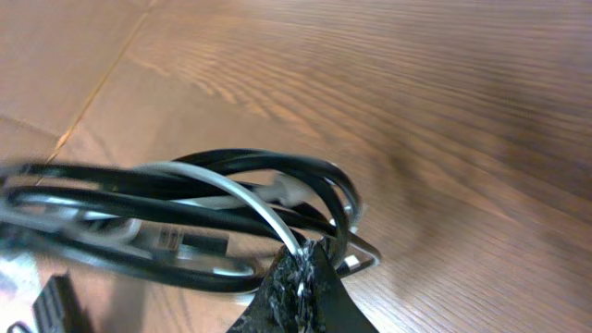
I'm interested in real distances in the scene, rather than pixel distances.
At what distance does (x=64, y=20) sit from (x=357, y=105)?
2.374 feet

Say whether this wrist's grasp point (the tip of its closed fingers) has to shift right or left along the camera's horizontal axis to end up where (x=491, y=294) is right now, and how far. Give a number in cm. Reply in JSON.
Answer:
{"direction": "right", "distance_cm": 13.6}

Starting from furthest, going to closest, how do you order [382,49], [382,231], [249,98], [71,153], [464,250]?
[71,153] > [249,98] > [382,49] > [382,231] > [464,250]

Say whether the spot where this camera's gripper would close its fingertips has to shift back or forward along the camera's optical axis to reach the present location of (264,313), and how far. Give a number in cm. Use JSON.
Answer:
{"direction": "back", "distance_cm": 3.6}

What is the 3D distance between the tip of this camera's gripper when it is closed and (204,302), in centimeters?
27.9

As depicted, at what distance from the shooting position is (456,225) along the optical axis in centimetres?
22.9

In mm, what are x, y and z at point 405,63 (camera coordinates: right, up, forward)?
(115, 104, 305)

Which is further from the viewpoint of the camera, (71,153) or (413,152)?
(71,153)

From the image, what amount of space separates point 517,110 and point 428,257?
13.6cm

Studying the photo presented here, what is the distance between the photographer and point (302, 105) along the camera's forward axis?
1.177ft

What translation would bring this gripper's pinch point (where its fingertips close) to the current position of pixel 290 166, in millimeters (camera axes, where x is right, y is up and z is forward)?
(-1, 34, 25)

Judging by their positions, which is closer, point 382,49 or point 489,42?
point 489,42

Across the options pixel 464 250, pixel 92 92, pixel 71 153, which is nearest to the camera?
pixel 464 250

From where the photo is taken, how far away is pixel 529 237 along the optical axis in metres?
0.20

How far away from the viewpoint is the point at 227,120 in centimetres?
42.4

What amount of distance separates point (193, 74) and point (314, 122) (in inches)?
11.37

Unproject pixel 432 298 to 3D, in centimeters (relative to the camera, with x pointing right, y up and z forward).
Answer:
(10.3, -9.9, 22.0)

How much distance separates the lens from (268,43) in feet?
1.44

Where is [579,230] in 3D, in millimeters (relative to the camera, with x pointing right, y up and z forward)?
(185, -42, 192)

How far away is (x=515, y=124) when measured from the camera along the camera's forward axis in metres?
0.23

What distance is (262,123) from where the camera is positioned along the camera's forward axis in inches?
15.10

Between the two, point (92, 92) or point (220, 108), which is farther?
point (92, 92)

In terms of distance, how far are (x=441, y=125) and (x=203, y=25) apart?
49.0 centimetres

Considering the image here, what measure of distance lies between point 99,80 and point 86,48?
0.253 feet

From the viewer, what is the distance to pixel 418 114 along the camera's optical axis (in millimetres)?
278

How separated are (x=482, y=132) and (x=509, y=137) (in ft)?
0.06

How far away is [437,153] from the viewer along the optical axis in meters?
0.26
